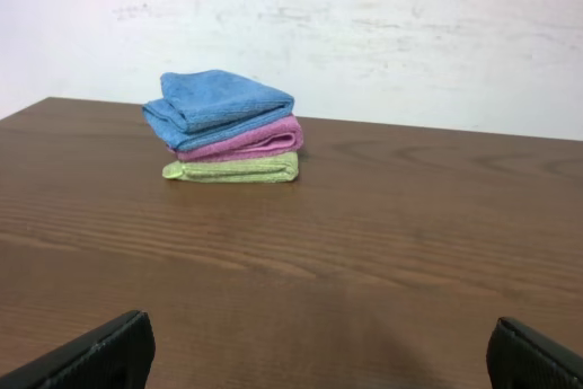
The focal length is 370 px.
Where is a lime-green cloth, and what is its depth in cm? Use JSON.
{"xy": [268, 169], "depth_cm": 43.0}
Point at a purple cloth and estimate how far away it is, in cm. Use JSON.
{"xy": [274, 139], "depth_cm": 44.8}
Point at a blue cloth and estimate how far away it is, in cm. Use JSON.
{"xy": [217, 105], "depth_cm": 41.2}
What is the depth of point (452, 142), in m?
0.550
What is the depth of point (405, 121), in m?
0.629
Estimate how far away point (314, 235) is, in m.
0.365
